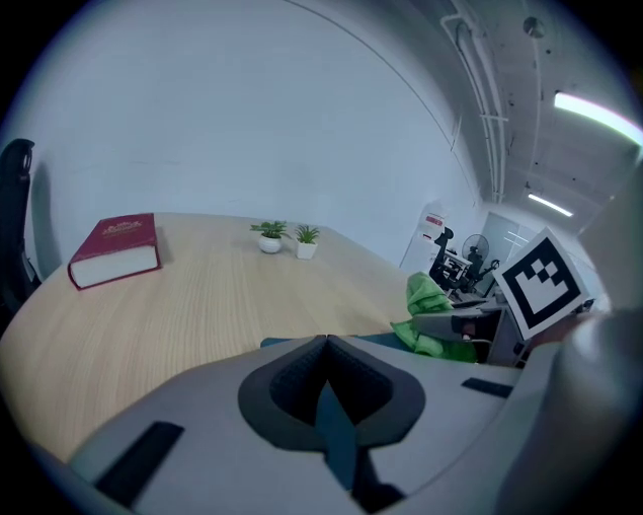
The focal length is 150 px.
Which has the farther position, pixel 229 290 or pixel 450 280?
pixel 450 280

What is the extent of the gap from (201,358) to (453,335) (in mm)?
267

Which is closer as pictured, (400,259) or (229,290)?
(229,290)

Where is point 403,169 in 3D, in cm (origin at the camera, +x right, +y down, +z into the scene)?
(73.7, -79.8, 118.0)

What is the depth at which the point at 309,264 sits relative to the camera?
401 mm

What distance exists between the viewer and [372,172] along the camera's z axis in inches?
40.90

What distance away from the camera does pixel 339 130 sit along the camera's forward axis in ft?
2.599

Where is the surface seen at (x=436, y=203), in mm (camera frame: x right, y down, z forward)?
(1391, -664, 1538)

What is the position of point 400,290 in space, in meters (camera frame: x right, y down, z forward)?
(0.217, 0.090, 0.388)

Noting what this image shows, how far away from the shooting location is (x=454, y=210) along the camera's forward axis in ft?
6.727

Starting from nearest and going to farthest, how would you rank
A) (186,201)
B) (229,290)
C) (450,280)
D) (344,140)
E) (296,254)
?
(229,290) < (296,254) < (186,201) < (344,140) < (450,280)

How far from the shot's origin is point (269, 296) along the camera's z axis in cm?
24.6

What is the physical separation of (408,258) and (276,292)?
1.873m

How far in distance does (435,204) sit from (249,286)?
6.868ft

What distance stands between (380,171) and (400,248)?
2.999 feet

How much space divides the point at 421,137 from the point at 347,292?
177.8 cm

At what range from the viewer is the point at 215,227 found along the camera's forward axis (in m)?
0.474

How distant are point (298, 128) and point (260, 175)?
1.104ft

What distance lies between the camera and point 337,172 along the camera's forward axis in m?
0.909

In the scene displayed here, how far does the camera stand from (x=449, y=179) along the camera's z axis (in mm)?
1660

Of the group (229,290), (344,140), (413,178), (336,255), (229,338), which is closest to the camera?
(229,338)

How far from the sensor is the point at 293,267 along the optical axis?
36.2 cm

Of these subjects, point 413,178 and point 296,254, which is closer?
point 296,254
